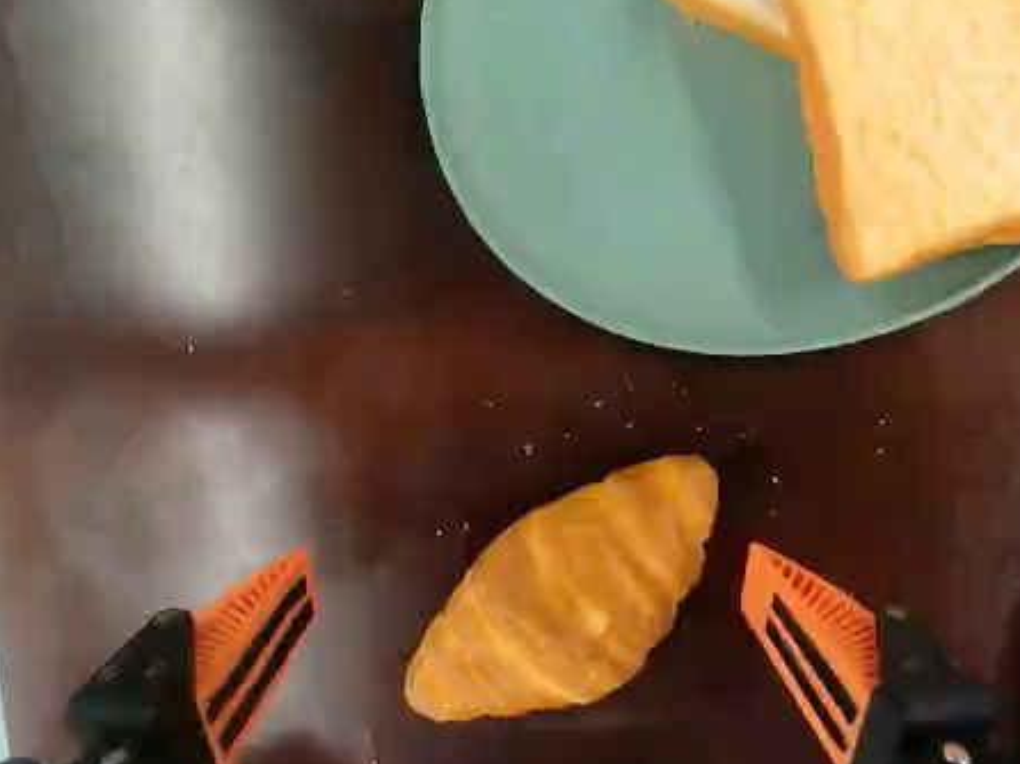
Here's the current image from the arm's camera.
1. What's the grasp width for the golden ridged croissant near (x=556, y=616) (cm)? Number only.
6.4
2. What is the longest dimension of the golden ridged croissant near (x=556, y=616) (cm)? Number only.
11.7
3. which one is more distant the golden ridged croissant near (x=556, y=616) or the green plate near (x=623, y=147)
green plate
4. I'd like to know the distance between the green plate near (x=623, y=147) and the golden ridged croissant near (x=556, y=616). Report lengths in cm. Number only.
17.8
